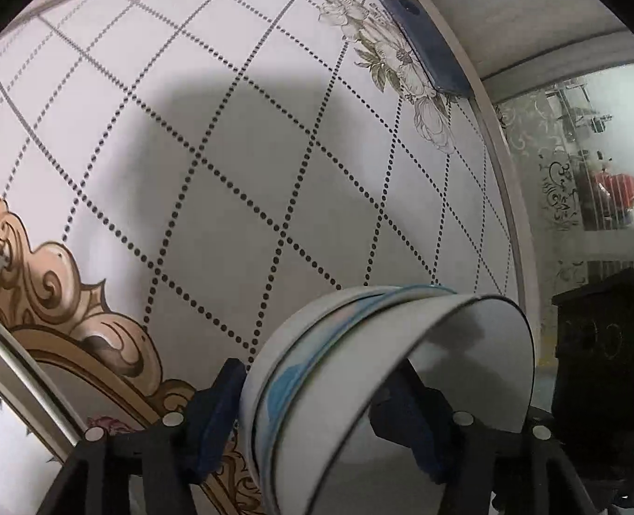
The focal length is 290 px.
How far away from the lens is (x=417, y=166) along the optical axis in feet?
0.705

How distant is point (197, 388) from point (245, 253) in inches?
3.21

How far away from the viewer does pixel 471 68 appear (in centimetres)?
27.9

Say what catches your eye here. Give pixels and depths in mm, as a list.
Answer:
- tablecloth (267,180): 164 mm

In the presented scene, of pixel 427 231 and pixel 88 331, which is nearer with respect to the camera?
pixel 88 331

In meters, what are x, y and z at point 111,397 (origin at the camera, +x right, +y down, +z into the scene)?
(-0.116, 0.075, 0.114)

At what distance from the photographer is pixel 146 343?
12.8 centimetres

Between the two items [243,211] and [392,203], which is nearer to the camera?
[243,211]

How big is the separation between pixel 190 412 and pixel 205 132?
14.9cm

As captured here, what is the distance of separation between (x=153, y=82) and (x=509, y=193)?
36.0cm

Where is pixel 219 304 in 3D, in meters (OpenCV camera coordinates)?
(-0.053, 0.025, 0.147)

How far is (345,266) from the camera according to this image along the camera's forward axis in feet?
0.590

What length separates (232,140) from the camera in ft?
0.517

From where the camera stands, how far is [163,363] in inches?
5.16

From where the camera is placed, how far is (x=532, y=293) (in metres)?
0.291

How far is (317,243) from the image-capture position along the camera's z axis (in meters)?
0.174

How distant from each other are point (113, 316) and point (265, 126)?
14.4cm
